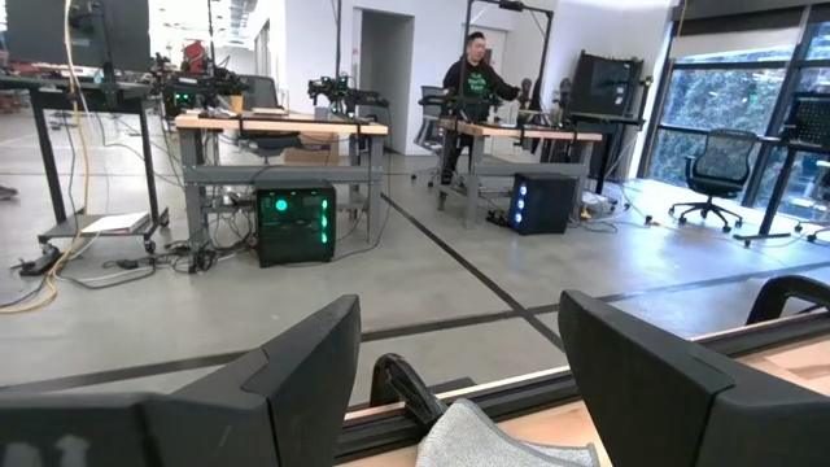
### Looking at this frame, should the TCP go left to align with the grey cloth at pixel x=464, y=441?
no

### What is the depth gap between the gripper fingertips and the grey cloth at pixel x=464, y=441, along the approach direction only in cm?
12.5

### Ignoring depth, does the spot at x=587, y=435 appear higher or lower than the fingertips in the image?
lower

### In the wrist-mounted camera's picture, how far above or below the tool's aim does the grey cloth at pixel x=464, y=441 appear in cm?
down 17.4

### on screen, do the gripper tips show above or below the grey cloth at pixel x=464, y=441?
above

